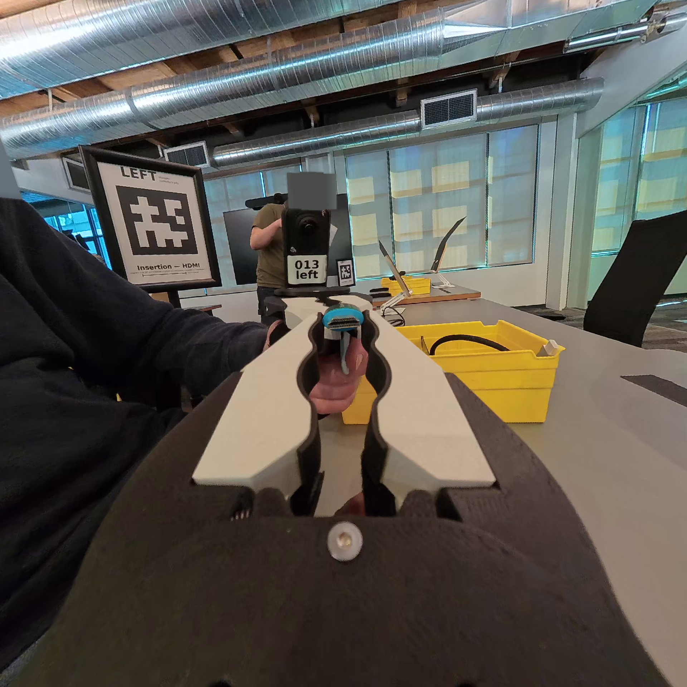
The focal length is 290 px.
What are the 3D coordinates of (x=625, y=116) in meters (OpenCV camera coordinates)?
(3.766, -3.026, 3.842)

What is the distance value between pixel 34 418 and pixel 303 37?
4.082 meters

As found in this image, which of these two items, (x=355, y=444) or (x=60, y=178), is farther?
(x=60, y=178)

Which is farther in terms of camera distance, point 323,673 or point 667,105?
point 667,105

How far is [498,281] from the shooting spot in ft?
15.825

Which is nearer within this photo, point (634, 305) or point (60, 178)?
point (634, 305)

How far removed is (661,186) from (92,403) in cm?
626.1

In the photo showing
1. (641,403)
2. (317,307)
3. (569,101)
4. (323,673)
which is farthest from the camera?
(569,101)

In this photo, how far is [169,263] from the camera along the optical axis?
745mm

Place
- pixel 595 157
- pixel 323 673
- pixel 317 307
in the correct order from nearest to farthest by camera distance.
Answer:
pixel 323 673, pixel 317 307, pixel 595 157

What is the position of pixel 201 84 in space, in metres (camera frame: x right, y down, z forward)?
(-1.408, -2.565, 2.860)

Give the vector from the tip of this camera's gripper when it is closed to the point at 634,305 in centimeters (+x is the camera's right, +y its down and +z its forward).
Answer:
(92.4, -10.6, 76.2)

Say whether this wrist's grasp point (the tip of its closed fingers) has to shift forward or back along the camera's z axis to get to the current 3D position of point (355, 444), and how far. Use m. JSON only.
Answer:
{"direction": "forward", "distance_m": 0.216}

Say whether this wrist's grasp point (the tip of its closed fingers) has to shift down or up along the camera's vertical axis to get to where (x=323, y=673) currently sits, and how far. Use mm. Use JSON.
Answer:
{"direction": "down", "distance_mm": 57}

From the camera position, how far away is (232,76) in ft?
9.179

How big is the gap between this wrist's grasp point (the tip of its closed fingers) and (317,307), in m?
0.055

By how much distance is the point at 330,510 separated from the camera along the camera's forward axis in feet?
0.881

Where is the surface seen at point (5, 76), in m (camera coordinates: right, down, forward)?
(-2.930, -2.310, 2.496)

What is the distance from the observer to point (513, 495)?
0.061m

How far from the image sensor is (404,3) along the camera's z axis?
265.2 centimetres

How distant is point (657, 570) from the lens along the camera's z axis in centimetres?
19.2

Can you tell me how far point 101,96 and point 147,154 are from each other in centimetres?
153.1

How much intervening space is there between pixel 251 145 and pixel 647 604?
5333 mm

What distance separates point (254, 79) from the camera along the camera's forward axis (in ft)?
9.167

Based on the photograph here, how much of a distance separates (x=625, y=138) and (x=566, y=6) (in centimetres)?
245.8

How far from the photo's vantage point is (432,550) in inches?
1.91

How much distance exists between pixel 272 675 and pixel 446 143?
562.3 cm
